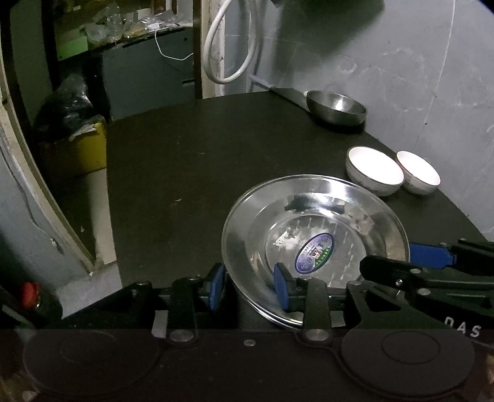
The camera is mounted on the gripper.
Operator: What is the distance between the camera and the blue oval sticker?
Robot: roughly 0.193 m
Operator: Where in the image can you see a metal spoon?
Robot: no metal spoon visible
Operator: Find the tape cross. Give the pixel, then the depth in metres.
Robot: not in view
